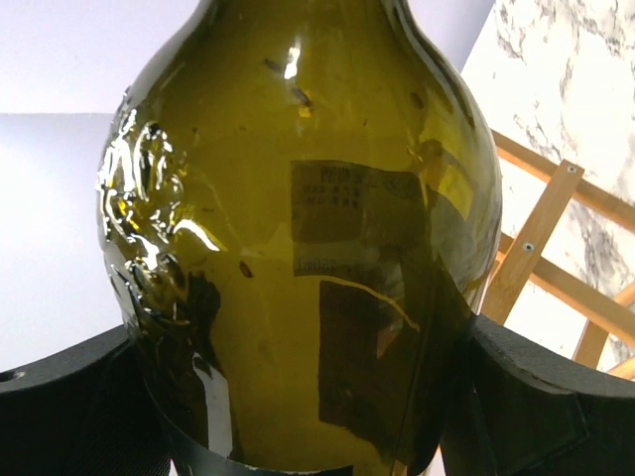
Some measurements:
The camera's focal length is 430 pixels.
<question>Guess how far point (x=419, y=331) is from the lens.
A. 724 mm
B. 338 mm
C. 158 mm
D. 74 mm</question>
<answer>D. 74 mm</answer>
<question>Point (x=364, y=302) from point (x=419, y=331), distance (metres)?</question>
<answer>0.013 m</answer>
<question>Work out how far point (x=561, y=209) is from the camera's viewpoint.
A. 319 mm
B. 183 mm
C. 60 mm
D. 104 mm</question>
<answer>A. 319 mm</answer>
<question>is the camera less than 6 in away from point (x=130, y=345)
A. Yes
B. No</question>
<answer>A. Yes</answer>
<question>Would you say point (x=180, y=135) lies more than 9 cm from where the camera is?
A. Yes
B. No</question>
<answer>B. No</answer>
